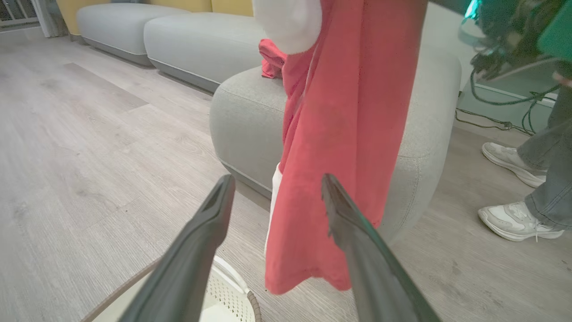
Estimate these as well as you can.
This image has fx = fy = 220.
- line length the surface at [195, 147] to the surface at [410, 212] (m): 0.82
- line length the surface at [63, 286] to the surface at [199, 117] (m): 0.82
- line length the surface at [40, 70] to the surface at [182, 175] (m): 1.86
